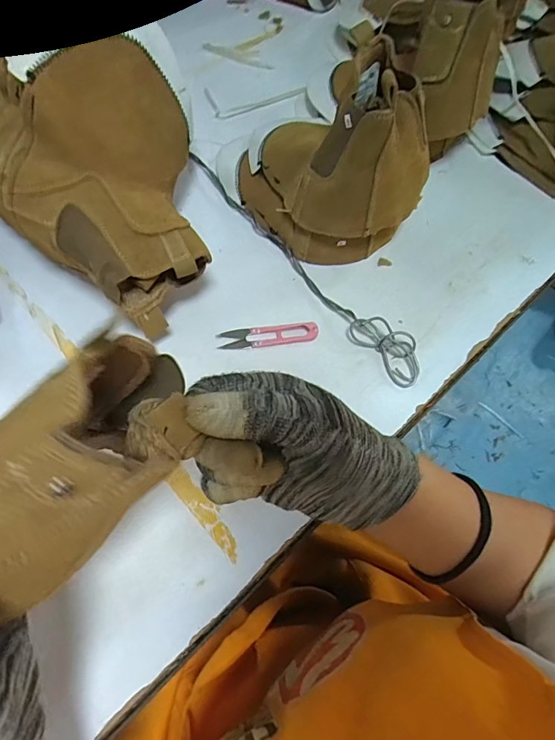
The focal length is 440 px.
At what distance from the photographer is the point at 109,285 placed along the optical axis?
37.8cm

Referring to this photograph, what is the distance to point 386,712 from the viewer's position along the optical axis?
22.9cm

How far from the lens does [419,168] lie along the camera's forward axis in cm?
43.9

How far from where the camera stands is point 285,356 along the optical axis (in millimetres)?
446

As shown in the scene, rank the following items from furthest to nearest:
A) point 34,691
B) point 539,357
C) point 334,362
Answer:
1. point 539,357
2. point 334,362
3. point 34,691

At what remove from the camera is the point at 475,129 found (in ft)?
2.044

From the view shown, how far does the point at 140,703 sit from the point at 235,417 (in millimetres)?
260

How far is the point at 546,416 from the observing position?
1.316m

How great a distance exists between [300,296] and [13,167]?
0.286 m

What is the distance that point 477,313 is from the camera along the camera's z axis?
0.481 metres

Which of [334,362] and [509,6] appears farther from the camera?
[509,6]

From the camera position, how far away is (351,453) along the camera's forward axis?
22.6 cm

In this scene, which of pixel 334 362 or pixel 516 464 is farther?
pixel 516 464

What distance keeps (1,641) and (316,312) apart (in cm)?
36.4

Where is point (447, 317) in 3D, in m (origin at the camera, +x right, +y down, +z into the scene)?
(0.186, -0.057, 0.481)

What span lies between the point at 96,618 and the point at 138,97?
0.440 meters

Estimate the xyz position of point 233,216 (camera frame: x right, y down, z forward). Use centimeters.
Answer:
(-5.3, -18.5, 53.0)

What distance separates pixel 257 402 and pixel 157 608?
9.08 inches

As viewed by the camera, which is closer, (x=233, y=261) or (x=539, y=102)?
(x=233, y=261)

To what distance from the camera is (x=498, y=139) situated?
1.974 feet

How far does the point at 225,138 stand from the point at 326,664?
1.969 feet

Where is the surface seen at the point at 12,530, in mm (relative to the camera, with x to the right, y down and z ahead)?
(-97, 59, 161)

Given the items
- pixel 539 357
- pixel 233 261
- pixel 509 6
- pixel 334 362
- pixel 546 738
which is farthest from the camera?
pixel 539 357
